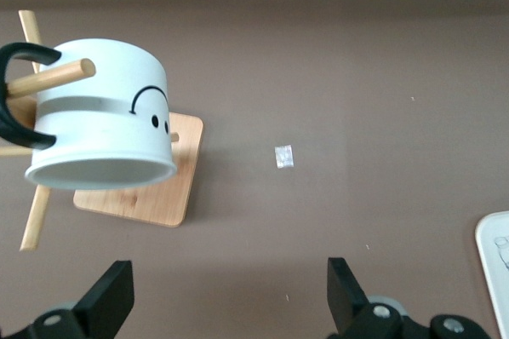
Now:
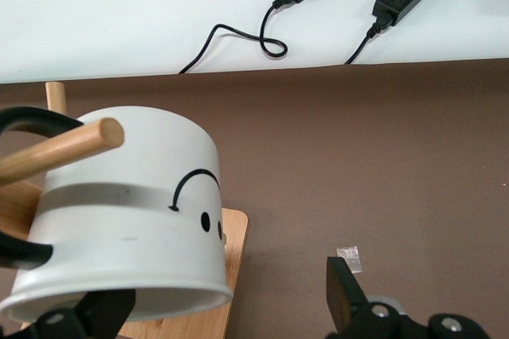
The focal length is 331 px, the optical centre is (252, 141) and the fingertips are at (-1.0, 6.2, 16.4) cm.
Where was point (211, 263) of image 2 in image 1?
[160, 147]
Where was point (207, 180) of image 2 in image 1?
[156, 94]
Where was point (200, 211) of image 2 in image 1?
[151, 114]
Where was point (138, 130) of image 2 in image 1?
[103, 58]
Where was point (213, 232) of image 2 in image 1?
[161, 127]
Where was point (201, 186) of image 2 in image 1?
[151, 98]
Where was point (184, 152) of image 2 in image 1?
[138, 74]
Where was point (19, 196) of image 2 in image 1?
[21, 105]
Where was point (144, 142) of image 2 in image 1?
[108, 67]
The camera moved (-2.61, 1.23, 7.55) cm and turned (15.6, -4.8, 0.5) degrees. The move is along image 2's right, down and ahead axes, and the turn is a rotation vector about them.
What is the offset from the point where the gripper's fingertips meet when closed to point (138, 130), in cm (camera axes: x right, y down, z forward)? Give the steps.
Match in image 1: (103, 58)
Lens distortion: small
With the camera's turn undone = (103, 58) rotated by (-15.6, 4.8, -0.5) degrees = (139, 152)
Shift in y = 152 − 130 = 22 px
Pixels from centre = 152 − 141 = 11 px
Depth = (focal length × move down − pixels from centre × move ahead) / shift = (331 × 1.23 − 11 × 7.55) / 22 = (407.13 − 83.05) / 22 = 324.08 / 22 = 14.7 cm
Right of the camera = (x − centre x) × depth / focal length = (138 − 252) × 14.7 / 331 = -5.1 cm
Down from the camera = (y − centre y) × depth / focal length = (130 − 141) × 14.7 / 331 = -0.5 cm
Offset = (right, down, depth) − fingertips = (-5.1, -0.5, 14.7) − (-1.0, 6.2, 16.4) = (-4.1, -6.7, -1.7) cm
Between the fingers? no
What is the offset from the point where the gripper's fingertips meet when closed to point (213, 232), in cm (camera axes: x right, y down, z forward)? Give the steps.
Match in image 1: (161, 127)
Lens distortion: small
With the camera's turn undone = (161, 127) rotated by (-15.6, 4.8, -0.5) degrees = (189, 219)
Shift in x = 189 − 213 = -24 px
Pixels from centre = 189 − 252 = -63 px
Depth = (focal length × move right − pixels from centre × move ahead) / shift = (331 × (-2.61) − (-63) × 7.55) / (-24) = (-863.91 − (-475.65)) / (-24) = -388.26 / (-24) = 16.2 cm
Right of the camera = (x − centre x) × depth / focal length = (213 − 252) × 16.2 / 331 = -1.9 cm
Down from the camera = (y − centre y) × depth / focal length = (232 − 141) × 16.2 / 331 = 4.5 cm
Offset = (right, down, depth) − fingertips = (-1.9, 4.5, 16.2) − (-1.0, 6.2, 16.4) = (-0.9, -1.7, -0.2) cm
Between the fingers? no
